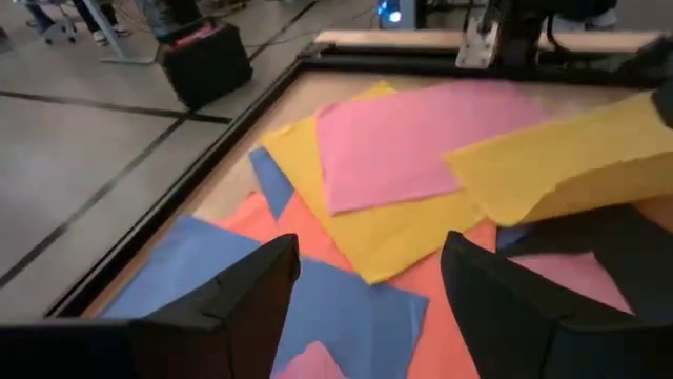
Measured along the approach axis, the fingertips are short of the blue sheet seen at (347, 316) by 155 millimeters.
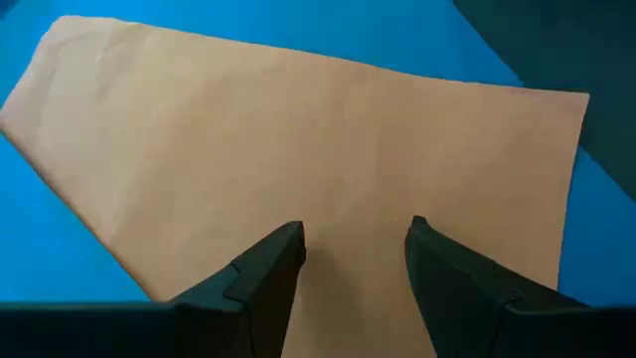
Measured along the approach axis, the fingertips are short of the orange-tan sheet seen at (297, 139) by 32 millimeters.
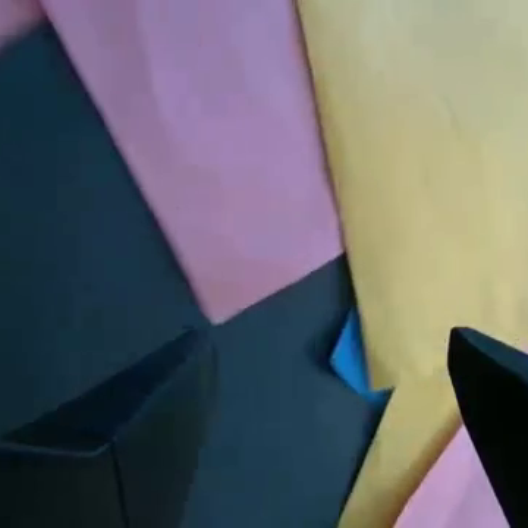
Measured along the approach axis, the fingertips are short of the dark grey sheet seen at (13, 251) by 37 millimeters.
